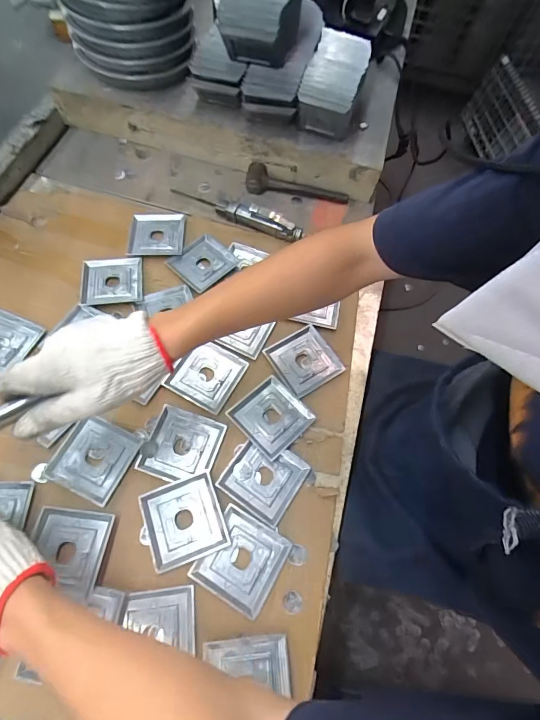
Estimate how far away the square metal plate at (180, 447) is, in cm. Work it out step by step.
Opposite edges: (141, 446), (210, 471)
Actual span ≈ 9.6 cm
Apparent span = √((210 - 141)² + (471 - 446)²) = 73 px
Focal length ≈ 370 px
Depth = focal length × actual span / apparent span = 370 × 9.6 / 73 = 48.7 cm
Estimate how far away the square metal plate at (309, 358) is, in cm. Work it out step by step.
Opposite edges: (286, 337), (319, 387)
Actual span ≈ 9.0 cm
Apparent span = √((319 - 286)² + (387 - 337)²) = 60 px
Depth = focal length × actual span / apparent span = 370 × 9.0 / 60 = 55.5 cm
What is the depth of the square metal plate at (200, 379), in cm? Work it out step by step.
Opposite edges: (176, 364), (230, 396)
Actual span ≈ 8.9 cm
Apparent span = √((230 - 176)² + (396 - 364)²) = 63 px
Depth = focal length × actual span / apparent span = 370 × 8.9 / 63 = 52.3 cm
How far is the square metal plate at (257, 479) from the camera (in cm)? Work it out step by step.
Opposite edges: (232, 457), (295, 497)
Actual span ≈ 9.5 cm
Apparent span = √((295 - 232)² + (497 - 457)²) = 75 px
Depth = focal length × actual span / apparent span = 370 × 9.5 / 75 = 46.9 cm
